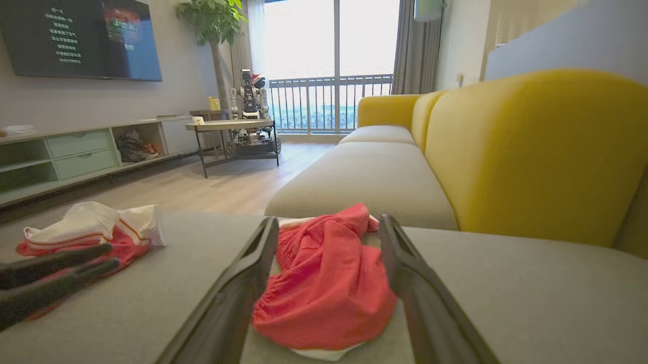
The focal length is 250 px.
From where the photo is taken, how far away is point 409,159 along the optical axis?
1.155 meters

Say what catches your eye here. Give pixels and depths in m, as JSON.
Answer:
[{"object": "TV", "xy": [80, 38], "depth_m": 1.901}]

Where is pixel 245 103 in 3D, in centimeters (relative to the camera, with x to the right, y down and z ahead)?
(-94.9, -118.6, 296.5)

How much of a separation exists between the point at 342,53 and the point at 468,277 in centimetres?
411.6

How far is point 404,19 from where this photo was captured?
3.174 meters

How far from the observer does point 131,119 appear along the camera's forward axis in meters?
2.440

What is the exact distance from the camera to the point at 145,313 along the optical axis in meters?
0.299

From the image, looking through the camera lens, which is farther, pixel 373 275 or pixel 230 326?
pixel 373 275

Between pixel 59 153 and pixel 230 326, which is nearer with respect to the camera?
pixel 230 326

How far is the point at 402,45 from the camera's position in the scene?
327.9cm

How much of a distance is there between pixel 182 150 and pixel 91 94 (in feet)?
2.815

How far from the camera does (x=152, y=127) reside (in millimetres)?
2404

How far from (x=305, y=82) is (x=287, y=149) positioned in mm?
1276

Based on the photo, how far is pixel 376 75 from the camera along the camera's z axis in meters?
3.661

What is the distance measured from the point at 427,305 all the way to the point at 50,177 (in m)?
2.513

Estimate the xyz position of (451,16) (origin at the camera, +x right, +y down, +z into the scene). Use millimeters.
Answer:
(1308, -1927, 2508)

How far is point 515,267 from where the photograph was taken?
0.363 m
